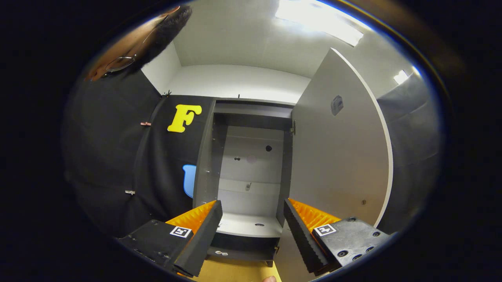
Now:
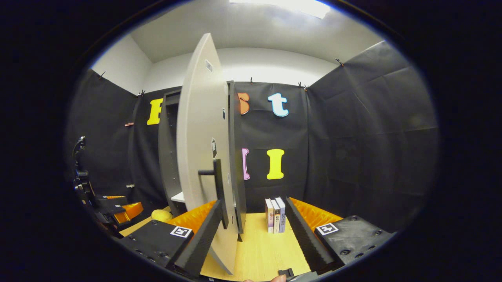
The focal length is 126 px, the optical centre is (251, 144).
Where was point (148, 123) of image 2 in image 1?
[169, 128]
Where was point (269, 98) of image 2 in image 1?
hidden
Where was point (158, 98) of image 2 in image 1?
[186, 104]
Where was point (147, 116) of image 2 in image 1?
[169, 121]
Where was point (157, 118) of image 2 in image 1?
[182, 126]
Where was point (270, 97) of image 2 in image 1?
hidden
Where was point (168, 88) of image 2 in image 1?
[199, 95]
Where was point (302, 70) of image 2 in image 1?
hidden
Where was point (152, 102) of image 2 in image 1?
[178, 106]
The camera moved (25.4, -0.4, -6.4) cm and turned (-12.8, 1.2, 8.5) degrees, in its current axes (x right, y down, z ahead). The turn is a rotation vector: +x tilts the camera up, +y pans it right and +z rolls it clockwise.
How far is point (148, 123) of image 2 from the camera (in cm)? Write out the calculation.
Same point in image 1: (169, 128)
Lens distortion: too large to triangulate
Depth by eye ≈ 88.8 cm
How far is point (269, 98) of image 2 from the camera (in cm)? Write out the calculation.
Same point in image 1: hidden, so can't triangulate
Depth by eye ≈ 101.5 cm
